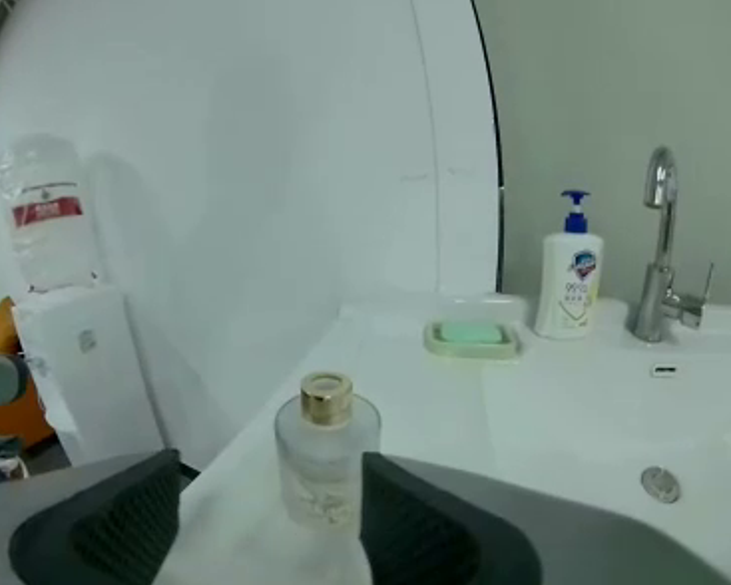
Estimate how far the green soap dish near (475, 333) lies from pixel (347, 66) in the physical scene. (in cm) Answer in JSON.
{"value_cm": 45.9}
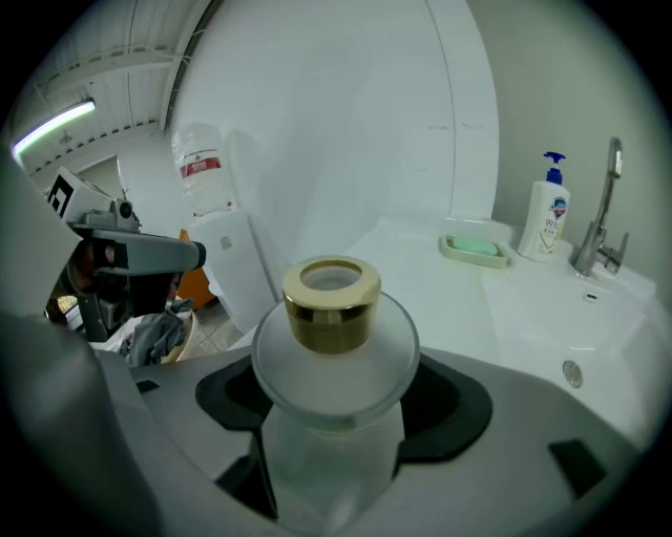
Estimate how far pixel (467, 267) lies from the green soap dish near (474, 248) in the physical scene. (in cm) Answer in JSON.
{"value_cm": 4.2}
